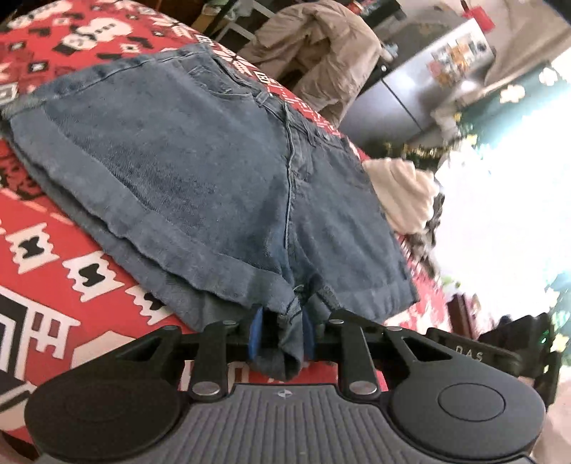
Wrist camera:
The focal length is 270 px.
The shorts located at (x=221, y=171) vs the bundled garment located at (x=403, y=192): is the first one nearer the camera?
Yep
Who is nearer to the camera, the draped coat located at (x=321, y=49) or the spot at pixel (x=241, y=27)? Use a full sentence.
Looking at the draped coat located at (x=321, y=49) and the spot at pixel (x=241, y=27), what sits nearer the lens is the draped coat located at (x=321, y=49).
Is the spot at pixel (x=118, y=187) farther from the camera than the spot at pixel (x=412, y=374), or is it the other way around? Use a full sentence.
In this photo, of the spot at pixel (x=118, y=187) and the spot at pixel (x=412, y=374), the more distant one is the spot at pixel (x=118, y=187).
Quick check: how far is the bundled garment located at (x=403, y=192) from the spot at pixel (x=136, y=362)? No need to be exact. Use a full sentence.
In the real scene, the bundled garment located at (x=403, y=192) and the spot at pixel (x=136, y=362) are separated by 0.48 m, point to point.
how much further back is the spot at pixel (x=319, y=40) compared to the spot at pixel (x=150, y=122)
No need to be exact. Use a full sentence.
Along the optical axis, the spot at pixel (x=319, y=40) lies beyond the spot at pixel (x=150, y=122) by 0.65 m.
Verify: the spot at pixel (x=297, y=76) has smaller depth from the camera than the spot at pixel (x=136, y=362).
Nope
What's the distance between the spot at pixel (x=118, y=187) and the shorts located at (x=221, y=171)? No need to be exact. Use a full sentence.
The estimated distance from the shorts located at (x=221, y=171) to the spot at pixel (x=118, y=187) is 0.09 m.
